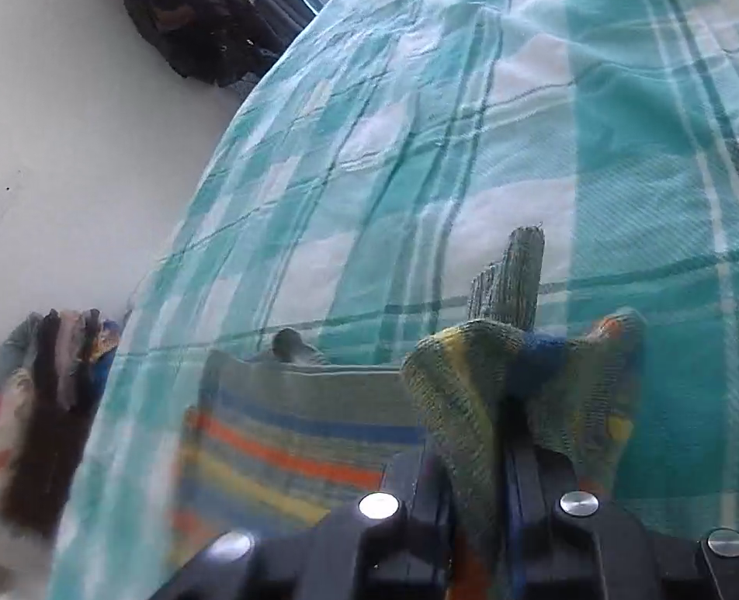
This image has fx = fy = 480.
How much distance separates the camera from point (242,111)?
roughly 94.4 centimeters

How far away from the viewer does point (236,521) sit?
roughly 28.7 centimeters

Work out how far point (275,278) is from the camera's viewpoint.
roughly 41.0 centimeters

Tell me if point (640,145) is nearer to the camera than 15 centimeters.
no

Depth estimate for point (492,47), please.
roughly 38.9 centimeters

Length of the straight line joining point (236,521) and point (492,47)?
roughly 44.1 centimeters

